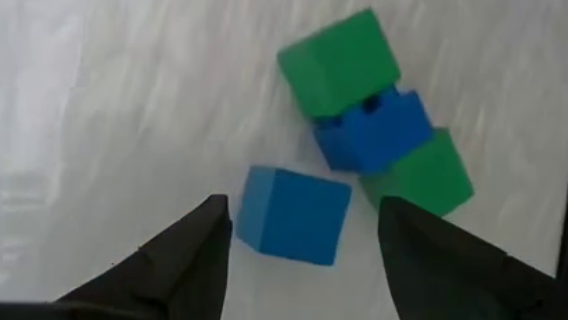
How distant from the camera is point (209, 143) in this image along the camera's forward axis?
174mm

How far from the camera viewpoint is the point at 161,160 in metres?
0.17

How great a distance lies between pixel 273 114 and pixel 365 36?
47mm

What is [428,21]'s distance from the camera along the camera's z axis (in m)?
0.21

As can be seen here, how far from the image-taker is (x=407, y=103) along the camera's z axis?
6.61 inches

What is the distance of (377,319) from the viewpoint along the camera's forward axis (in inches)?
8.08

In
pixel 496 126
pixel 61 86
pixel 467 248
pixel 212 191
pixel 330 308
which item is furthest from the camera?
pixel 496 126

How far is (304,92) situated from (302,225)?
0.05 meters

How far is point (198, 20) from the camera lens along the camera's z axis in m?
0.17

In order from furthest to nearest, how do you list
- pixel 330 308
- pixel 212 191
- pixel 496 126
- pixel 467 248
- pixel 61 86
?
pixel 496 126 > pixel 330 308 > pixel 212 191 > pixel 61 86 > pixel 467 248

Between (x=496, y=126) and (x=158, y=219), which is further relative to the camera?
(x=496, y=126)

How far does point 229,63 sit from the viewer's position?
0.17 m

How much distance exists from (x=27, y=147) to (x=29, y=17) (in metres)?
0.05

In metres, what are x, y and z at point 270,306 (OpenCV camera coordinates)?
(-0.006, 0.060, 0.186)

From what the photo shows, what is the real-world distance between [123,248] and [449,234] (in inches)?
4.77

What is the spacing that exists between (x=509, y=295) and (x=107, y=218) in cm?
13.6

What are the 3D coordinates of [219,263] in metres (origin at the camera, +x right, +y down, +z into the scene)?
(-0.013, 0.021, 0.093)

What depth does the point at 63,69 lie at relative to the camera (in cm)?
15.3

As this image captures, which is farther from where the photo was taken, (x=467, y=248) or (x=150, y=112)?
(x=150, y=112)

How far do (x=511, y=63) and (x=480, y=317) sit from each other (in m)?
0.20

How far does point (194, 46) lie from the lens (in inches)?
6.70

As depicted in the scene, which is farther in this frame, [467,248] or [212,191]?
[212,191]

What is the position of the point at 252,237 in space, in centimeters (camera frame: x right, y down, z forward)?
(-1.1, 2.7, 15.8)
